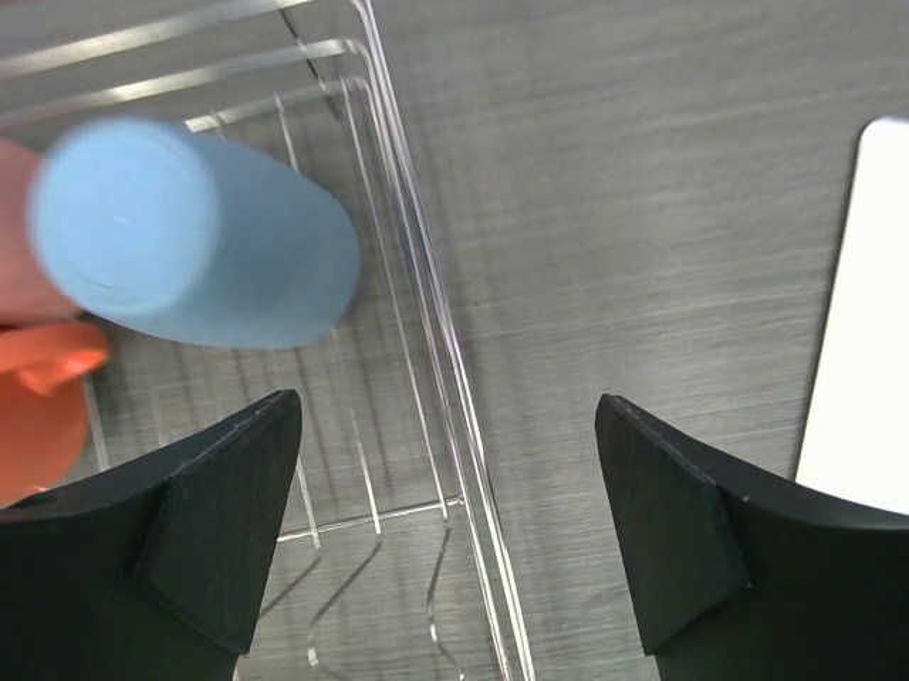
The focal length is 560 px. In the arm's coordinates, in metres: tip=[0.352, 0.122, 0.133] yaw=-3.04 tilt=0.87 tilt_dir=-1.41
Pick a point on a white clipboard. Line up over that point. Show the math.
White clipboard: at (867, 284)
Going straight down, the gripper lands at: (466, 376)
Gap right in the picture ≈ 0.191 m
Gap up in the picture ≈ 0.047 m
Picture right, in the arm's axes = (cos(yaw), sin(yaw)) = (cos(-3.04), sin(-3.04)) = (-0.995, -0.101)
Picture up, in the arm's axes = (-sin(yaw), cos(yaw)) = (0.101, -0.995)
Move = gap right × picture right + gap up × picture up = 0.191 × (-0.995, -0.101) + 0.047 × (0.101, -0.995) = (-0.185, -0.066) m
Target = tip + move = (0.352, 0.122) + (-0.185, -0.066) = (0.167, 0.056) m
Length of the move = √((-0.185)² + (-0.066)²) = 0.196 m
Lined up before the move (within 0.02 m)? 0.196 ≥ 0.02, so no
